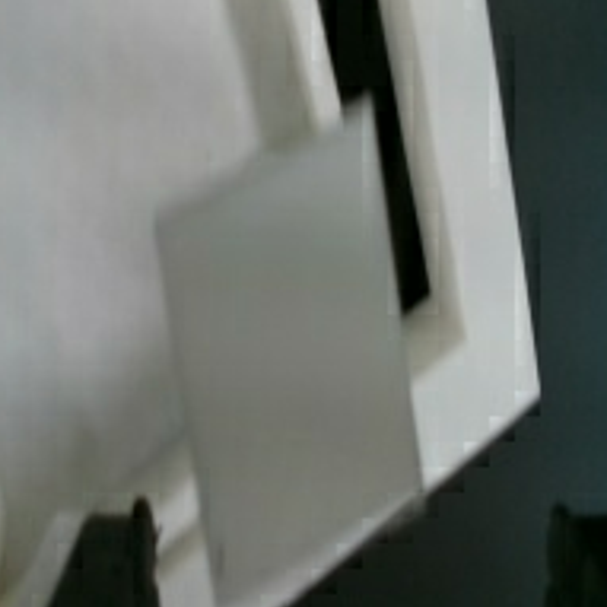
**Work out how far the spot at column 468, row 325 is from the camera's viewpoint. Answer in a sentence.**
The camera sees the spot at column 468, row 325 at a depth of 15.0 cm.

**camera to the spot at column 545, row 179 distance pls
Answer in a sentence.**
The depth of the spot at column 545, row 179 is 17.7 cm.

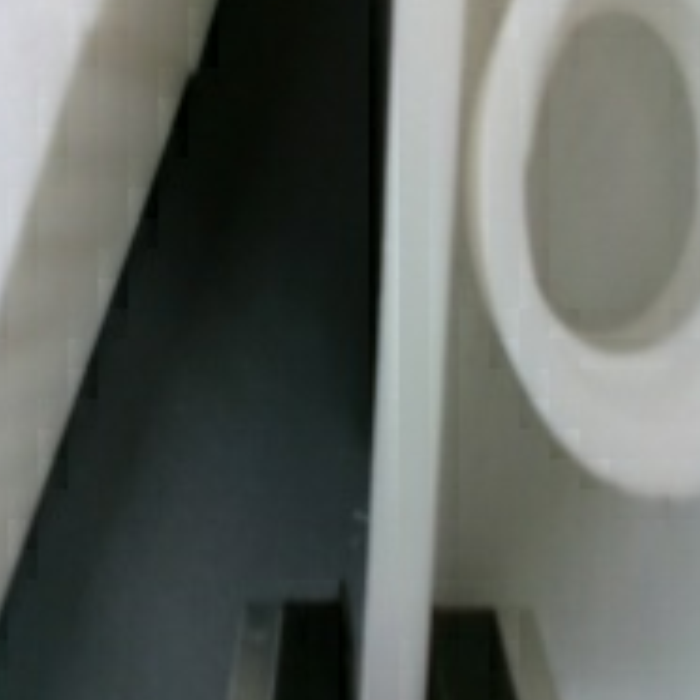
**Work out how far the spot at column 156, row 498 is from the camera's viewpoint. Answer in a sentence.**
The camera sees the spot at column 156, row 498 at a depth of 12.1 cm.

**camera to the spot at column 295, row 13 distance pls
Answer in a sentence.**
The depth of the spot at column 295, row 13 is 10.9 cm.

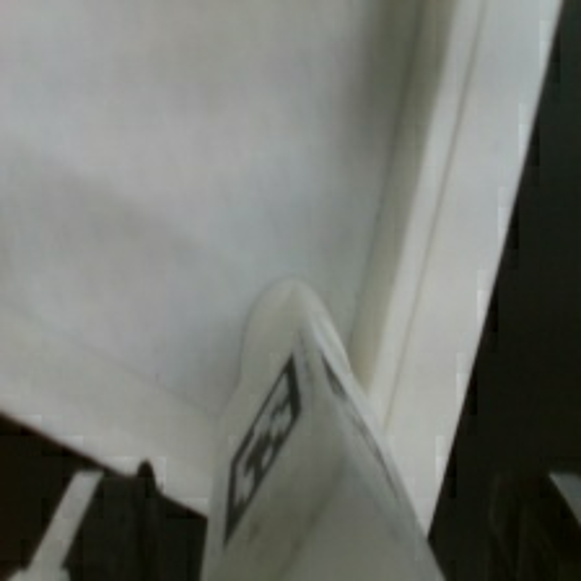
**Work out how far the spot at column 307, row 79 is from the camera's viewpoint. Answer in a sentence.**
The camera sees the spot at column 307, row 79 at a depth of 13.1 cm.

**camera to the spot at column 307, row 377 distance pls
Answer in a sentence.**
The depth of the spot at column 307, row 377 is 7.6 cm.

